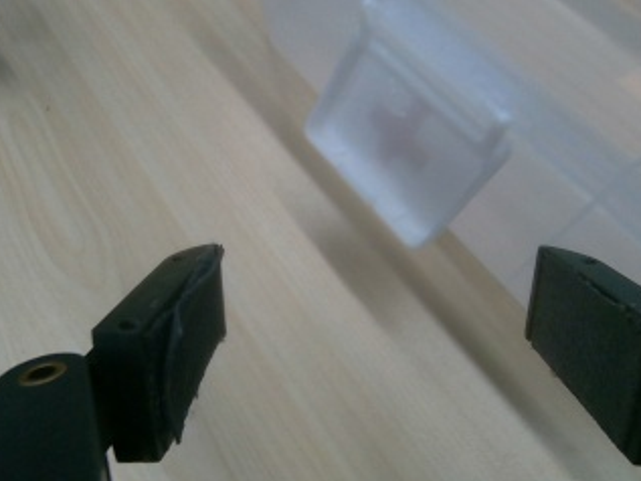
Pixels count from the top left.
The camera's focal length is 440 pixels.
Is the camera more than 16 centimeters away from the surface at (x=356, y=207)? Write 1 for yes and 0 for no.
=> 1
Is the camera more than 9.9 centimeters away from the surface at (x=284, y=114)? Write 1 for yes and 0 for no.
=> 1
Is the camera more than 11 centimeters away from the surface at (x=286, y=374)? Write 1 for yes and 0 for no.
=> 1
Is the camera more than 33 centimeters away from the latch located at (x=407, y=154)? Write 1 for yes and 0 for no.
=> 0
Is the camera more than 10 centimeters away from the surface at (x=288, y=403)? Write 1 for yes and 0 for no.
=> 1
